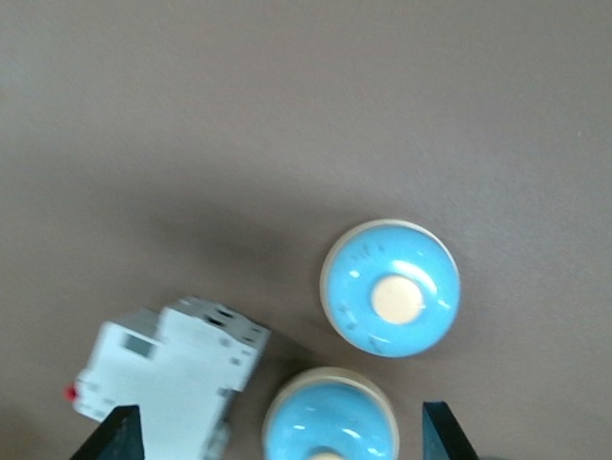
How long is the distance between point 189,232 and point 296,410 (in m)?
0.100

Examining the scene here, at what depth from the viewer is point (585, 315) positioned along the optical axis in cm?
22.5

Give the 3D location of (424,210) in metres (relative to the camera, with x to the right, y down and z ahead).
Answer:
(0.057, -0.009, 0.229)

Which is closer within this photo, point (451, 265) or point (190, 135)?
point (451, 265)

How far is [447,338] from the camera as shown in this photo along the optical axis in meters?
0.231

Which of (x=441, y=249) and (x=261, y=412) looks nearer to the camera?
(x=441, y=249)

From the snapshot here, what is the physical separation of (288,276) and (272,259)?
12 mm

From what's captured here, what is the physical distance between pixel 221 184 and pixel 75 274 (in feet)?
0.292

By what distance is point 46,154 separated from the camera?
0.244 metres

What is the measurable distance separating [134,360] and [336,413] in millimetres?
92

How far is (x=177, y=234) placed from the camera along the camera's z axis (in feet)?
0.789

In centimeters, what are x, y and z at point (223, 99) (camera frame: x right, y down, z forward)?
(-4.1, -6.4, 23.6)

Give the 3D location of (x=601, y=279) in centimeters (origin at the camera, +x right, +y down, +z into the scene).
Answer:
(14.1, 2.4, 22.3)

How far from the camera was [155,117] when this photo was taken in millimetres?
239

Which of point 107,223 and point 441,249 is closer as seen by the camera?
point 441,249

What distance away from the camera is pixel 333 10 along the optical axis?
9.04 inches

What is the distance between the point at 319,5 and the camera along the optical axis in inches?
9.06

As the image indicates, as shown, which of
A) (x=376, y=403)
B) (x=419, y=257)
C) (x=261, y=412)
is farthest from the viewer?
(x=261, y=412)

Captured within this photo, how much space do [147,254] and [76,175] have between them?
2.12 inches

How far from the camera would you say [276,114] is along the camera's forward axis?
234 mm

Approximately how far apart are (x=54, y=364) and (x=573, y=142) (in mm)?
282

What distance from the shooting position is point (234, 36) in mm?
234

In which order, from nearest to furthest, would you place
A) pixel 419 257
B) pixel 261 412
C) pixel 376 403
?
pixel 419 257
pixel 376 403
pixel 261 412
